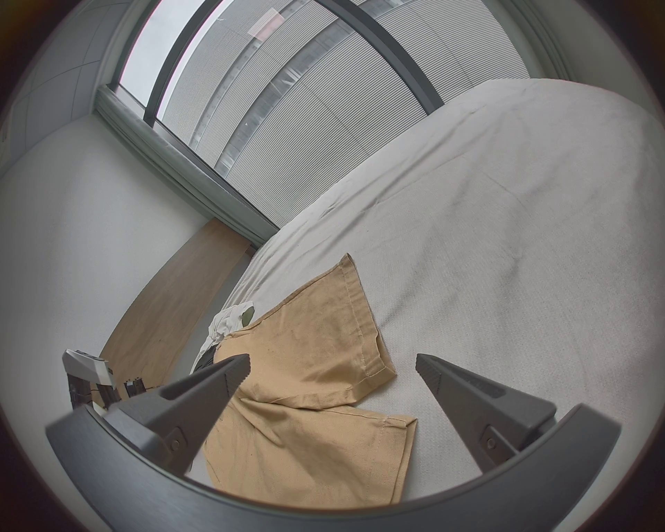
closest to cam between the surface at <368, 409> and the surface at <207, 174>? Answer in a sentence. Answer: Between the surface at <368, 409> and the surface at <207, 174>, the lens is nearest to the surface at <368, 409>.
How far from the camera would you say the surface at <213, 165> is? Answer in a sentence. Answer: The distance from the camera to the surface at <213, 165> is 114.4 cm.
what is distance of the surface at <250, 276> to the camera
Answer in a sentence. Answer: The depth at the surface at <250, 276> is 98.2 cm.
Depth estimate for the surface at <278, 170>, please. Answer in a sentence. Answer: Relative to the camera, the surface at <278, 170> sits at a depth of 112.4 cm.
